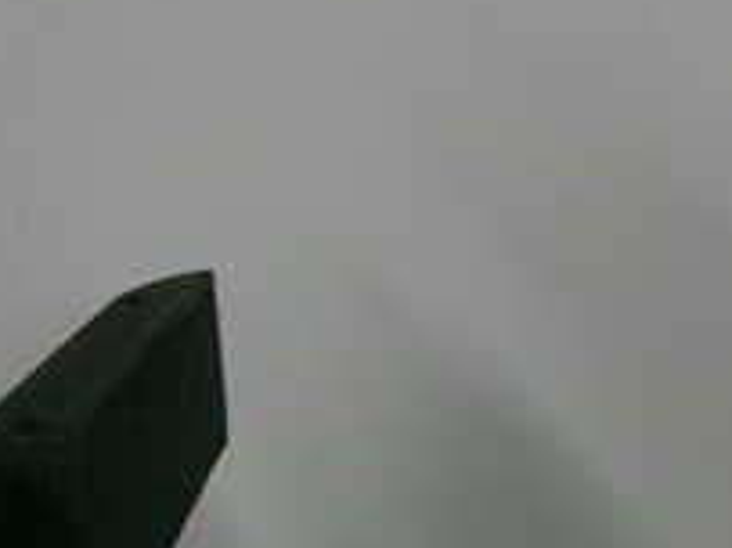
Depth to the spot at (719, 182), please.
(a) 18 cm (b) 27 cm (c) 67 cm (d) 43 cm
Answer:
a
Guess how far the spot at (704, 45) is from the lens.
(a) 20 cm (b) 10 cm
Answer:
a
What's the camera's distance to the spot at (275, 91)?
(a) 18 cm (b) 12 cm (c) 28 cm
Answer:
a
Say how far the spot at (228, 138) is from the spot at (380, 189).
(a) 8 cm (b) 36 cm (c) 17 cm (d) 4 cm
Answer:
d
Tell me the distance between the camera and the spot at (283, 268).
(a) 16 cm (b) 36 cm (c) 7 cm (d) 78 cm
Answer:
a
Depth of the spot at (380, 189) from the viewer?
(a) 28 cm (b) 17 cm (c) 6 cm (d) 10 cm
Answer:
b
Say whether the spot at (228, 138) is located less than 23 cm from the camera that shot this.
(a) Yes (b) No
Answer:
a
